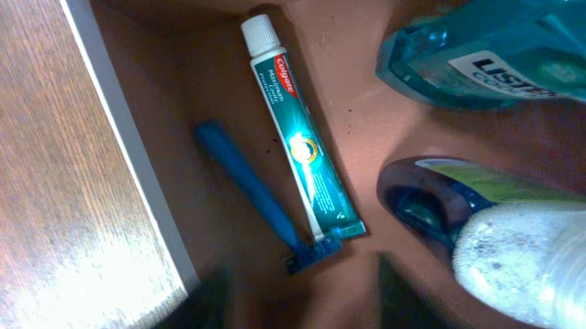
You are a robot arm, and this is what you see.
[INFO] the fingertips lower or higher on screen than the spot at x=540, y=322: higher
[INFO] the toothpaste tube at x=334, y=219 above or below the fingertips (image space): above
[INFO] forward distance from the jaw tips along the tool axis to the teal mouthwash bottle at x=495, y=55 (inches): 1
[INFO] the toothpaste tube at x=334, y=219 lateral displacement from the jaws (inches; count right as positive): 1
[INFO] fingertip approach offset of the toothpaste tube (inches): 3
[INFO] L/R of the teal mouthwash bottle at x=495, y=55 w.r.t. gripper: right
